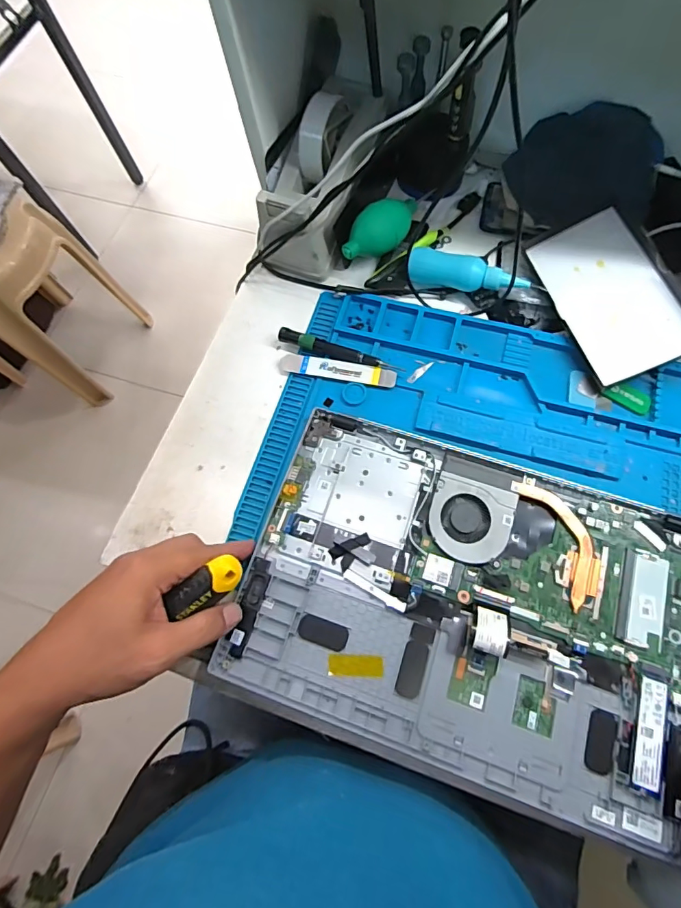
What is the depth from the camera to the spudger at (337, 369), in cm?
46.0
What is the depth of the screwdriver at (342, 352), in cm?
46.4
